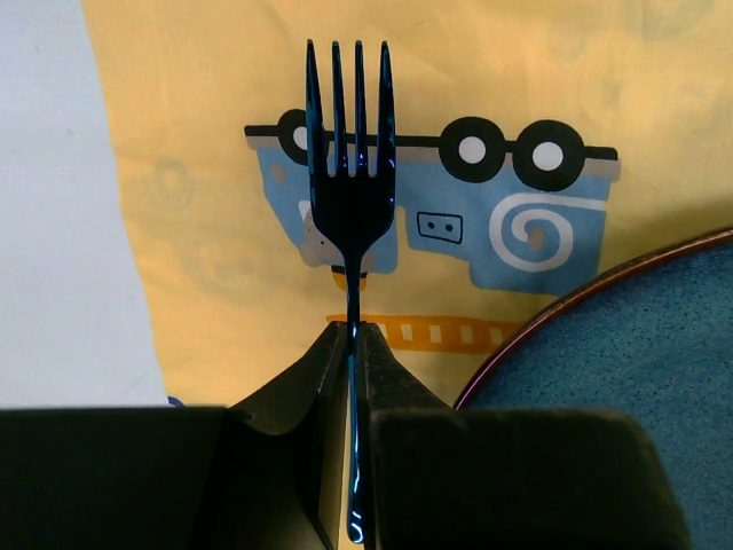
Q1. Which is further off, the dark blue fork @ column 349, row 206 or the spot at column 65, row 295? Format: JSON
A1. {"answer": "spot at column 65, row 295"}

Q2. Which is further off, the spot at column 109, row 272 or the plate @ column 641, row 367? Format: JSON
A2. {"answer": "spot at column 109, row 272"}

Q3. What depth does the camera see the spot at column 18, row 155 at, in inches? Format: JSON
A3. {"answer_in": 7.9}

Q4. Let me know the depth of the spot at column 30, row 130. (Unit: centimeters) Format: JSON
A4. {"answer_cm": 19.3}

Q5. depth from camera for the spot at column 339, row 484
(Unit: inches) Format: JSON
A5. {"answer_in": 4.6}

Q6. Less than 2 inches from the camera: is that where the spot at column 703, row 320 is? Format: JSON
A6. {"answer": false}

